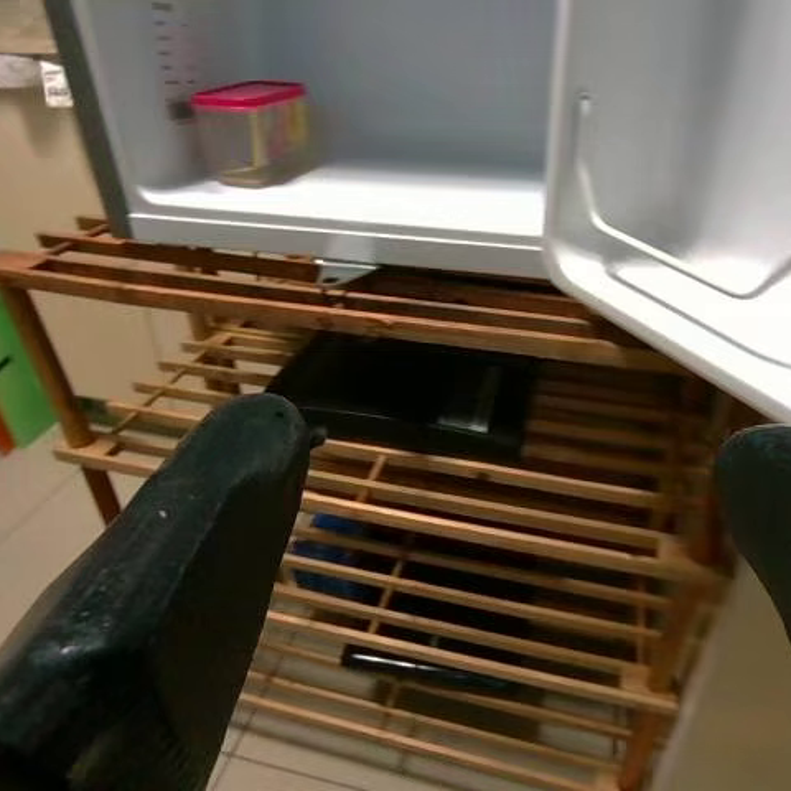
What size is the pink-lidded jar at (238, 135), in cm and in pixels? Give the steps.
Physical span: about 8.9 cm
Endpoints: (201, 142), (307, 125)
Span in the image = sqrt((307 - 201)^2 + (142 - 125)^2) = 107 px
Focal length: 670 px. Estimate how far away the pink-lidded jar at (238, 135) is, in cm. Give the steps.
Depth = focal length * physical span / span in the image = 670 * 8.9 / 107 = 55.7 cm
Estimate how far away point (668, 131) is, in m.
0.30
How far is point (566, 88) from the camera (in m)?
0.28
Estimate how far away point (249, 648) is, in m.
0.08
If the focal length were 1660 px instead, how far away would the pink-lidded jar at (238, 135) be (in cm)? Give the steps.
Depth = focal length * physical span / span in the image = 1660 * 8.9 / 107 = 138.1 cm
